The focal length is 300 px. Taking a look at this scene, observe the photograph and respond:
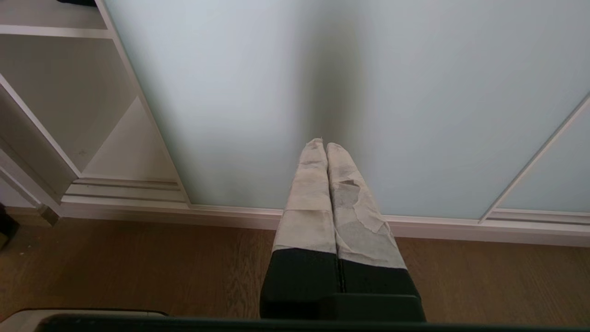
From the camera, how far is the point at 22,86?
2.334 ft

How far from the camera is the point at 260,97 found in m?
0.567

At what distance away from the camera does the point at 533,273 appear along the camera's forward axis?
84.7 centimetres

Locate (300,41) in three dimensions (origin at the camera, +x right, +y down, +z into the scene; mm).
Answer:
(7, -200, 486)

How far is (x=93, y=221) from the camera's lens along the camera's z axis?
0.890m

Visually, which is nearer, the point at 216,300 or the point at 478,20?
the point at 478,20

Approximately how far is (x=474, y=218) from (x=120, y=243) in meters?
0.991

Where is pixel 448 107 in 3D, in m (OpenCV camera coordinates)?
(0.288, -0.111, 0.571)

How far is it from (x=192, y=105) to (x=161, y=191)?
39.7 centimetres

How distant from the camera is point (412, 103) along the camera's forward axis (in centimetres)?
56.8

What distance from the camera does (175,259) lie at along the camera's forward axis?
2.671ft

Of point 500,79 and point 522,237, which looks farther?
point 522,237

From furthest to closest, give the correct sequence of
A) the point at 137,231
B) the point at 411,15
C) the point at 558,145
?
1. the point at 137,231
2. the point at 558,145
3. the point at 411,15

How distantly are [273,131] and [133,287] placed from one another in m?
0.545

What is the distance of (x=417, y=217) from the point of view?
0.843m

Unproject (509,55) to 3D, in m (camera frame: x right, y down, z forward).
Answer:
(0.347, -0.180, 0.490)

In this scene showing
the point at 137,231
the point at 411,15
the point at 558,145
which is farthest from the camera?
the point at 137,231

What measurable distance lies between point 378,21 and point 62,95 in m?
0.849

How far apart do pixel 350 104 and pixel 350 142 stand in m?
0.097

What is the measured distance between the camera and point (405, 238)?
0.888 metres

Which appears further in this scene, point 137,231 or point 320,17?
point 137,231

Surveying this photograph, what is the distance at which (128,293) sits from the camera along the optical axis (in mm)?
751

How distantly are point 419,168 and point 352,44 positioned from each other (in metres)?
0.360
